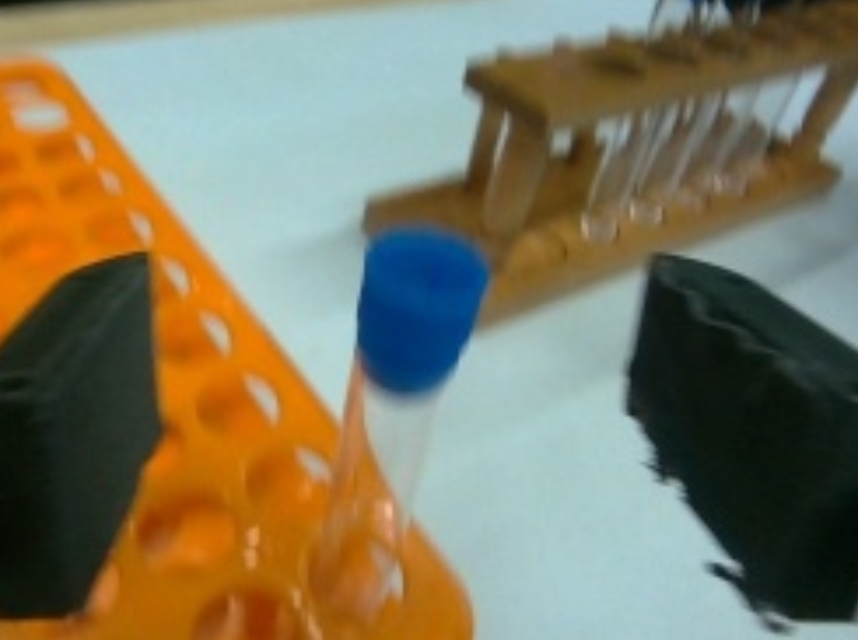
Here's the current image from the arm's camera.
Depth estimate for the blue cap at pixel (425, 278), please. (Unit: m)
approx. 0.096 m

How long is the blue cap at pixel (425, 278) at its longest point, in m?
approx. 0.021 m

check: width of the blue cap at pixel (425, 278) < 0.03 m? Return a boolean.
true

